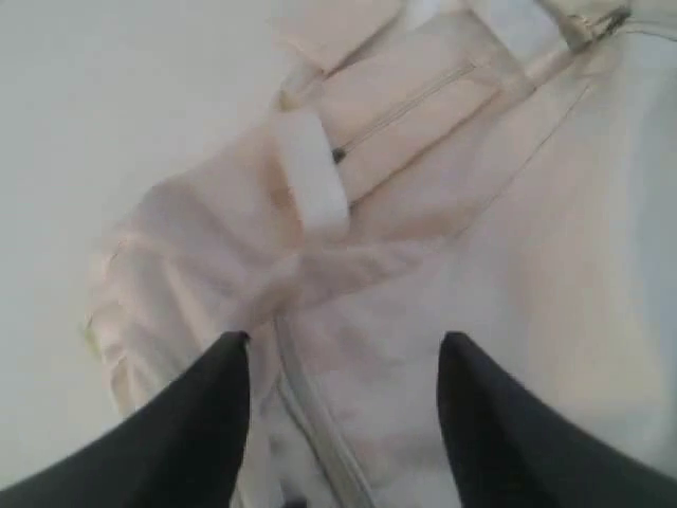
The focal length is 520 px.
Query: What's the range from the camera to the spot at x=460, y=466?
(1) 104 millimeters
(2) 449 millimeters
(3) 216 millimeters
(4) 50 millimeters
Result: (1) 104 millimeters
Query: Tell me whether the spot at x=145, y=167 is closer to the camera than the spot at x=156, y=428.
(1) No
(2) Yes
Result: (1) No
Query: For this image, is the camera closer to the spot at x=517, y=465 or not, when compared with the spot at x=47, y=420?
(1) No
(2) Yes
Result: (2) Yes
